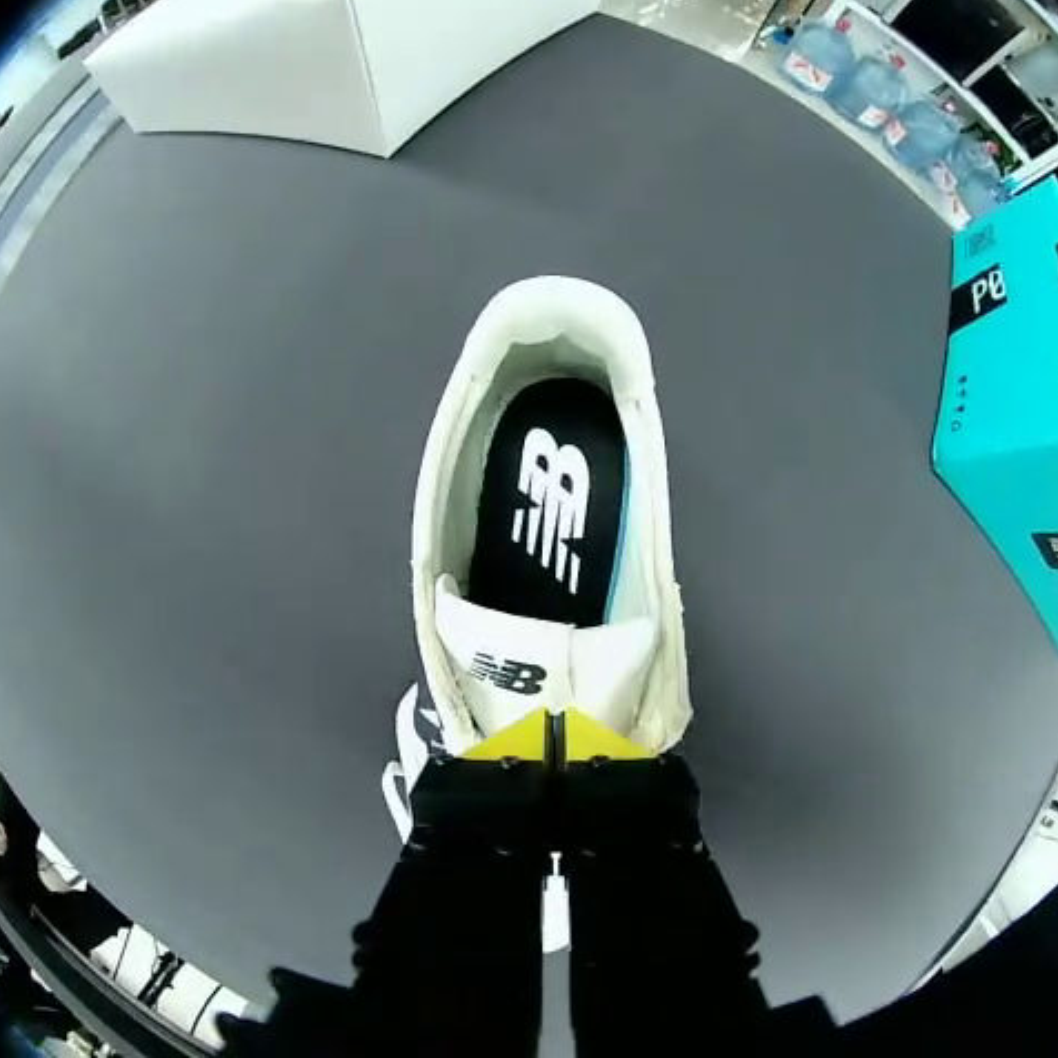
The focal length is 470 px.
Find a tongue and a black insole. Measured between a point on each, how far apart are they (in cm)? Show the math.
Tongue: pixel (516, 663), depth ≈ 11.4 cm
Black insole: pixel (556, 447), depth ≈ 15.2 cm
Difference across the image ≈ 6.2 cm
Depth difference = 15.2 - 11.4 = 3.8 cm
Straight-line distance = sqrt(difference across the image^2 + depth difference^2) = sqrt(6.2^2 + 3.8^2) = 7.3 cm
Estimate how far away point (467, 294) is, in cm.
21.4
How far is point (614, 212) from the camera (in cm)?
22.3
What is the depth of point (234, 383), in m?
0.20
